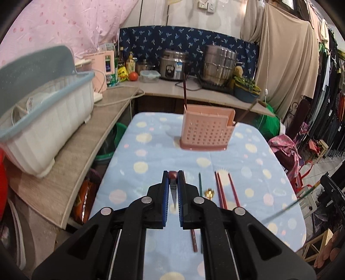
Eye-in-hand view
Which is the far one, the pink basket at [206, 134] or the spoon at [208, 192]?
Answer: The pink basket, it's more distant.
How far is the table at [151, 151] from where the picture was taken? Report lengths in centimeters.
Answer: It's roughly 45.0 centimeters from the lens.
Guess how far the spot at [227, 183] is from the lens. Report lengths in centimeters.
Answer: It's roughly 36.7 centimeters from the lens.
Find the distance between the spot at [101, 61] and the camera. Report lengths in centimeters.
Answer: 57.2 centimeters from the camera.
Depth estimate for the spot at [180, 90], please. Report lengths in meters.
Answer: Close to 0.869 meters.
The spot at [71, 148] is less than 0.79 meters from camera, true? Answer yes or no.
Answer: Yes
